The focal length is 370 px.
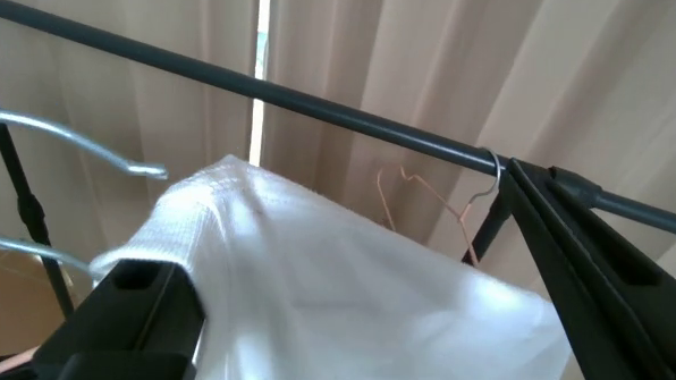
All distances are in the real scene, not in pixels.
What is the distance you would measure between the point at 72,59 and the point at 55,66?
4.3 cm

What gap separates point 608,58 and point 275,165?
566mm

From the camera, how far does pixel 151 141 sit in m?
0.740

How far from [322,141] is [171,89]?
11.23 inches

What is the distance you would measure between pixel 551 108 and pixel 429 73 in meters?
0.192

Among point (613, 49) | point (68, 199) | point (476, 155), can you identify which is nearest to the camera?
point (476, 155)

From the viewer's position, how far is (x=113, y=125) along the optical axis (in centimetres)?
72.5

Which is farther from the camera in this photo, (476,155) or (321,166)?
(321,166)

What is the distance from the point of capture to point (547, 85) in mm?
525

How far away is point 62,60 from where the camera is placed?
2.107 feet

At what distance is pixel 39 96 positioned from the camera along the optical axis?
27.58 inches

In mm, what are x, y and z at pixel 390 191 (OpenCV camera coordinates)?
(104, 2, 727)

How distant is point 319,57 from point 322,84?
0.048 m

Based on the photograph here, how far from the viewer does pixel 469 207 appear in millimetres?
677

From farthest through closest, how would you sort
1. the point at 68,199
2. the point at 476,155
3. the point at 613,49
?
the point at 68,199
the point at 613,49
the point at 476,155

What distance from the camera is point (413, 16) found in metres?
0.505

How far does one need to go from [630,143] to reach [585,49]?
181 mm

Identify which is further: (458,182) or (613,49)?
(458,182)

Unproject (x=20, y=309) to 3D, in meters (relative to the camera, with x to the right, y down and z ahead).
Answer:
(-1.069, 0.402, 1.236)

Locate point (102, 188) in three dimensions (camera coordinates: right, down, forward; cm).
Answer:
(-54.4, -0.3, 84.9)

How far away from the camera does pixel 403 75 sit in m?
0.564

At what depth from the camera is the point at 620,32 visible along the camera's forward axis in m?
0.463

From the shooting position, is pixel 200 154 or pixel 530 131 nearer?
pixel 530 131
